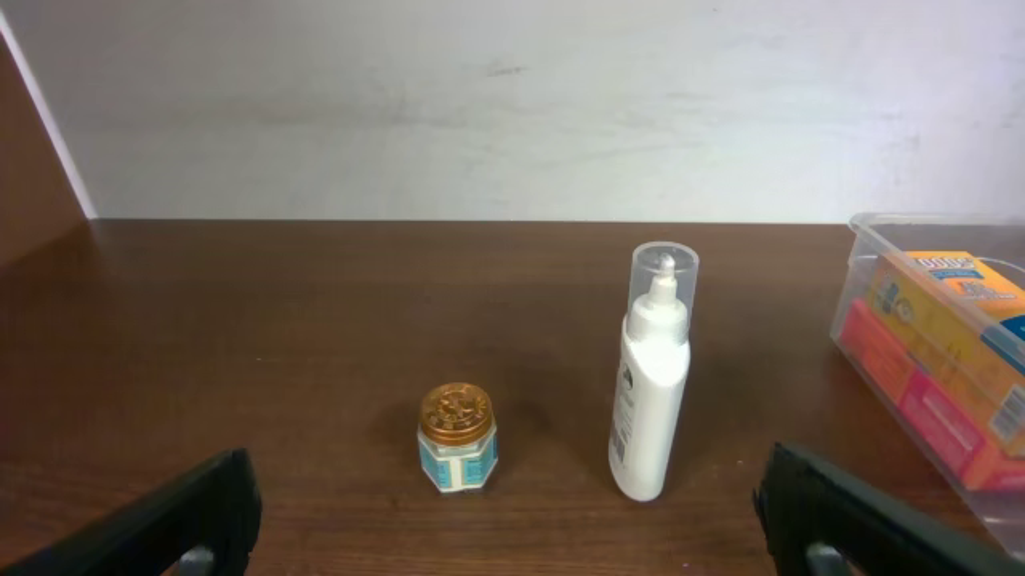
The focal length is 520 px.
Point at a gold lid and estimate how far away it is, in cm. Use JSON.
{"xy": [457, 416], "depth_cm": 27.4}
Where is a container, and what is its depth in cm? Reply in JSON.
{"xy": [926, 333], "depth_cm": 31.4}
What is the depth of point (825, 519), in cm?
7.5
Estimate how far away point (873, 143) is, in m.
0.570
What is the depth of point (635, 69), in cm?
54.3
